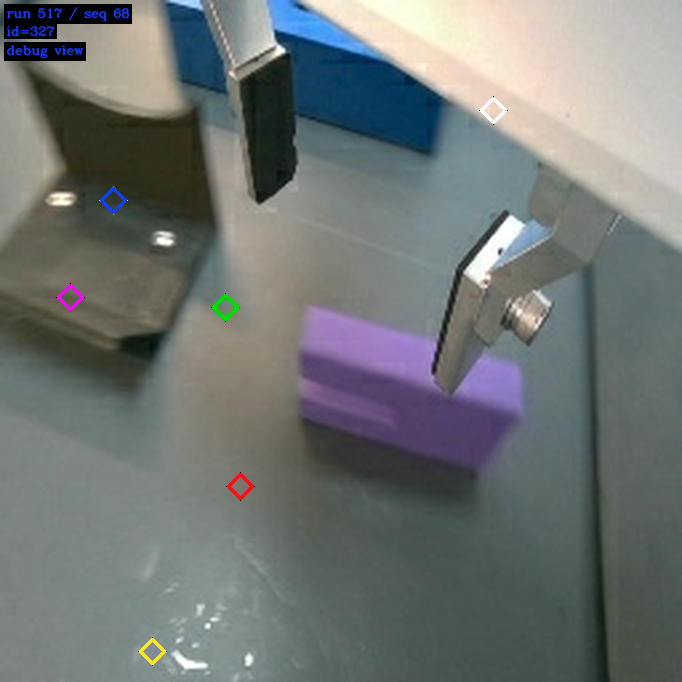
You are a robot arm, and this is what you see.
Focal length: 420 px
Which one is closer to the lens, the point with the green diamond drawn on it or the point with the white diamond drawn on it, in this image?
point with the white diamond drawn on it

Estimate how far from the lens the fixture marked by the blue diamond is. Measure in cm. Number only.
28.0

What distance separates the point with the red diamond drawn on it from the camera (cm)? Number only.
21.1

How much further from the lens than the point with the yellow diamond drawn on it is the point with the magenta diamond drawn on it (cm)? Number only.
6.3

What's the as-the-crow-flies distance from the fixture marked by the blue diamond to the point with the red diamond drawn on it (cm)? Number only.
17.7

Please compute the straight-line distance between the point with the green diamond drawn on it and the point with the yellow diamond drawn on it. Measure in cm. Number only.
14.1

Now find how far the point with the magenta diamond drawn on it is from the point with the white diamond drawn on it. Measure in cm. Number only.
25.0

